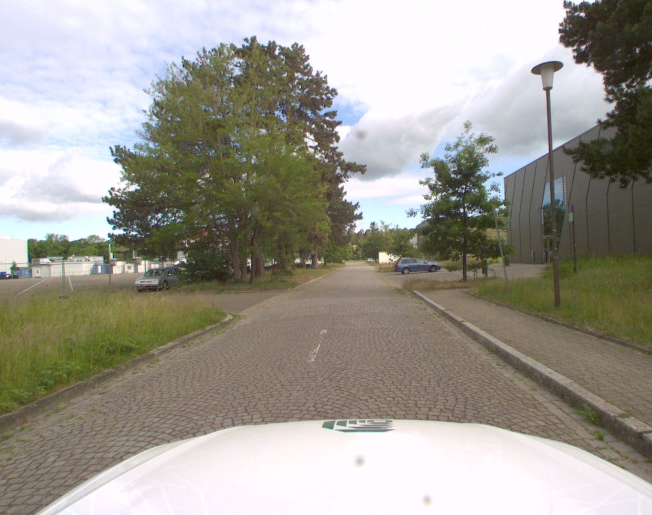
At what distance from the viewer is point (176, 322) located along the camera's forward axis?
33.4ft

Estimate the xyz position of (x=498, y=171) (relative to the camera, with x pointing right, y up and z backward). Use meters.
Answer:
(8.24, 4.03, -20.03)

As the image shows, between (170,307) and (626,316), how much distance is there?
9.86 meters

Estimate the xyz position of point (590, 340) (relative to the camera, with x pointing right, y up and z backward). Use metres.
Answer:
(4.21, -1.31, -6.62)

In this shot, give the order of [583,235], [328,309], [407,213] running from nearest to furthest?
[328,309] < [407,213] < [583,235]

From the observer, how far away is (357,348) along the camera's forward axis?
24.1ft

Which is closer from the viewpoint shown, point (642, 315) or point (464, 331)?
point (642, 315)

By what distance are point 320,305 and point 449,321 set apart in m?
5.20

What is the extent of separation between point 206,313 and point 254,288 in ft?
40.6

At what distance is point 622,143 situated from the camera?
37.5ft

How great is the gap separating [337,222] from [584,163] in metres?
43.6

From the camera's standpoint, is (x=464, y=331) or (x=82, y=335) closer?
(x=82, y=335)

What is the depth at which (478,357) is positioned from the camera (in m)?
6.80

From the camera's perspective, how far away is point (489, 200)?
20.8m

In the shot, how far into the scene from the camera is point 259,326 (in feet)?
35.4

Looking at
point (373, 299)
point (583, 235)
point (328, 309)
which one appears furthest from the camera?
point (583, 235)

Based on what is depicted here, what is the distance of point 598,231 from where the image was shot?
98.1 feet

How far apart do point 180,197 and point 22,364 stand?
22822 mm

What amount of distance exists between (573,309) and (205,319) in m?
8.83

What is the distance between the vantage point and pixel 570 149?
13929mm

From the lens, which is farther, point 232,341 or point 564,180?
point 564,180

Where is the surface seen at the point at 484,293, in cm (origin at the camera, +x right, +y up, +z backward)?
(527, -118, -1399)

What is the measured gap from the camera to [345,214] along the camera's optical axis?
56.9 m
